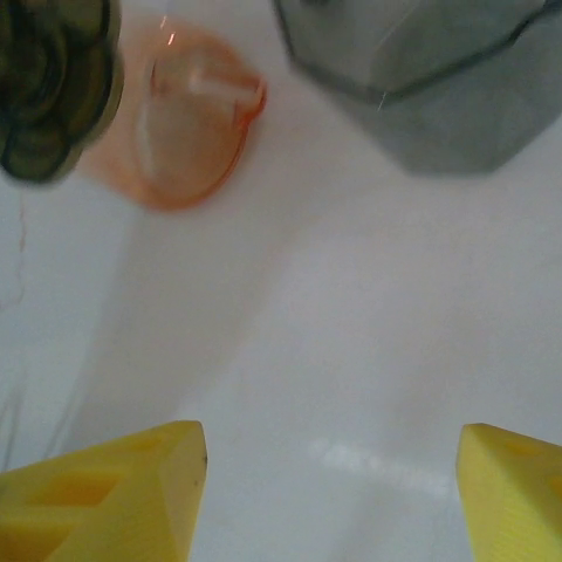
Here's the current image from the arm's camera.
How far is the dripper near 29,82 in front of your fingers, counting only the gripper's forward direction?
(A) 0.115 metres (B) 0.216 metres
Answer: (A) 0.115 metres
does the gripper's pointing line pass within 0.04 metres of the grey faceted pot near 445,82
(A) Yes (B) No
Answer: (B) No
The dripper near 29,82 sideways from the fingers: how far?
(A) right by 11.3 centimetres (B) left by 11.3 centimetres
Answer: (B) left by 11.3 centimetres
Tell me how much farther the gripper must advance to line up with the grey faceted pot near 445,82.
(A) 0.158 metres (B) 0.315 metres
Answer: (A) 0.158 metres
